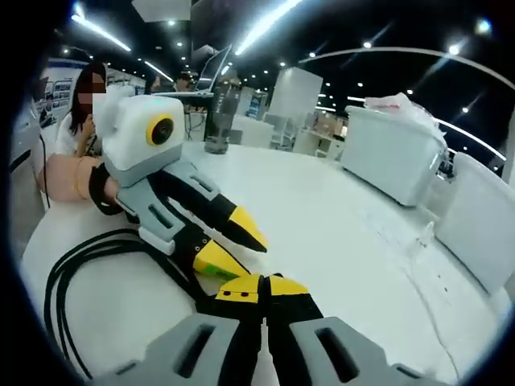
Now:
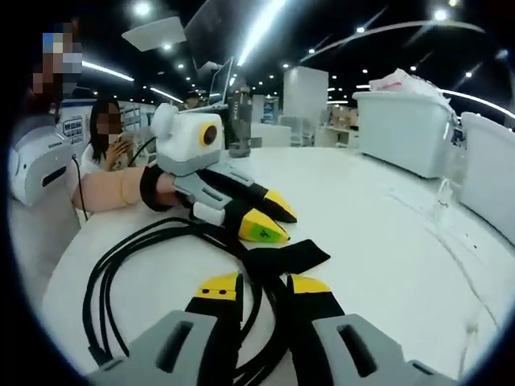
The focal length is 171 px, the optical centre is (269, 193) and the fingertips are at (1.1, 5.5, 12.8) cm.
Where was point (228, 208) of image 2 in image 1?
[178, 239]
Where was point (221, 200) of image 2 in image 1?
[171, 227]
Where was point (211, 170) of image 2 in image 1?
[168, 172]
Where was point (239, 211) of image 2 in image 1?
[192, 244]
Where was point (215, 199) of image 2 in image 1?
[163, 224]
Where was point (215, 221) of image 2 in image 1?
[164, 250]
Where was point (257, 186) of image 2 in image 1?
[222, 200]
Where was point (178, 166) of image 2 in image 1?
[120, 175]
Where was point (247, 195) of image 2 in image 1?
[208, 212]
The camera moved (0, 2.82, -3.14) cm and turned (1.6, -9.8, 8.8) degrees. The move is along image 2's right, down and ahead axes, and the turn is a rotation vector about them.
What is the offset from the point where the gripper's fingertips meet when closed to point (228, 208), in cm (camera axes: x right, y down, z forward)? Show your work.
Same point in image 1: (178, 239)
Lens distortion: too large to triangulate
Depth ~ 16.1 cm
Right of the camera ~ -4.0 cm
Down from the camera ~ 1.5 cm
Offset = (right, down, depth) - fingertips = (-4.0, 1.5, 16.1) - (1.1, 5.5, 12.8) = (-5.1, -4.0, 3.3) cm
Between the fingers? no
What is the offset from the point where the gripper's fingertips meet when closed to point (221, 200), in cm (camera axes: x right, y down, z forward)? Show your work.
Same point in image 1: (171, 227)
Lens distortion: too large to triangulate
Depth ~ 16.8 cm
Right of the camera = (x - centre x) * depth / focal length = (221 - 269) * 16.8 / 171 = -4.7 cm
Down from the camera = (y - centre y) * depth / focal length = (200 - 193) * 16.8 / 171 = 0.7 cm
Offset = (right, down, depth) - fingertips = (-4.7, 0.7, 16.8) - (1.1, 5.5, 12.8) = (-5.8, -4.8, 4.0) cm
Between the fingers? no
